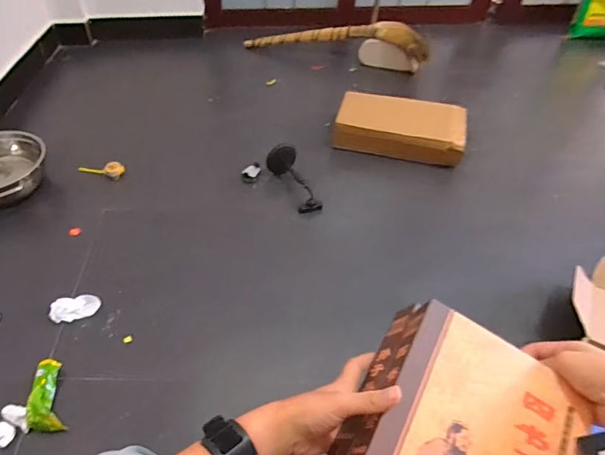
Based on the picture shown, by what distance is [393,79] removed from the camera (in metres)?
2.229

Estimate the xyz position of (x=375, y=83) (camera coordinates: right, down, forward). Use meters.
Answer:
(0.334, -0.700, 2.207)

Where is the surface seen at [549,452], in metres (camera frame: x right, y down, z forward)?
(0.212, 0.199, 0.389)

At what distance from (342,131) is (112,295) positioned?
3.240 ft

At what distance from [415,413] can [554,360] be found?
0.527ft

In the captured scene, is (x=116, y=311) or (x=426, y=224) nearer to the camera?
(x=116, y=311)

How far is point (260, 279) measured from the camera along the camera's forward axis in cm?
121.6

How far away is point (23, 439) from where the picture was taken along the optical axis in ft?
2.505

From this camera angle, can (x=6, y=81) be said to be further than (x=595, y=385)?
Yes

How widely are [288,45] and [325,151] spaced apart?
0.934 meters

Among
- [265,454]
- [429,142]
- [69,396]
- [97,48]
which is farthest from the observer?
[97,48]

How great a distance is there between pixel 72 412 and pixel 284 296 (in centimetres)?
62.4

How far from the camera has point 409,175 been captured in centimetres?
163.1

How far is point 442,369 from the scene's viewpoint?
0.401 m

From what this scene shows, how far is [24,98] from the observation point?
1.774 metres

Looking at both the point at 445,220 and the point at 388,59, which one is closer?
the point at 445,220

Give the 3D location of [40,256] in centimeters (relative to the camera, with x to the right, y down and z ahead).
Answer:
(-83.1, 9.0, 120.6)

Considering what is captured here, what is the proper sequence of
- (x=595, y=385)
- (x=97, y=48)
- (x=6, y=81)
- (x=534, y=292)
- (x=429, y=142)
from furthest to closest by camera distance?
1. (x=97, y=48)
2. (x=6, y=81)
3. (x=429, y=142)
4. (x=534, y=292)
5. (x=595, y=385)

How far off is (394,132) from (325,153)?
255mm

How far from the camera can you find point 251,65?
2221 millimetres

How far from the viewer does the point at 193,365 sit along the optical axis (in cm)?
100.2

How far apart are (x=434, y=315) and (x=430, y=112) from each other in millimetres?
1318

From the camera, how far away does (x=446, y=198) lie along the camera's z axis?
1.617 metres
